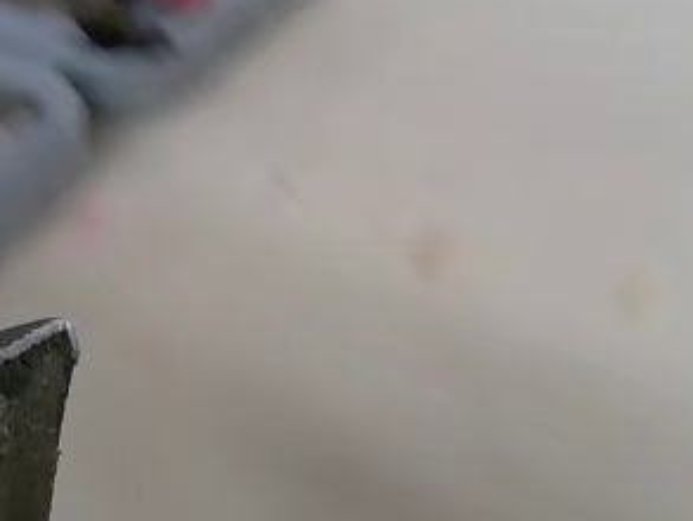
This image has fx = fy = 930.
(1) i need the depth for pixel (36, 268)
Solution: 20.7 centimetres
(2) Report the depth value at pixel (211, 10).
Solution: 26.1 centimetres
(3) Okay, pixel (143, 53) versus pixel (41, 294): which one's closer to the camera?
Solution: pixel (41, 294)
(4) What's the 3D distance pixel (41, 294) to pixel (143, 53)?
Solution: 7.6 centimetres
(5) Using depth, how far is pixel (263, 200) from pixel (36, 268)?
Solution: 5.5 centimetres
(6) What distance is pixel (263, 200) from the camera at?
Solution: 22.1 centimetres
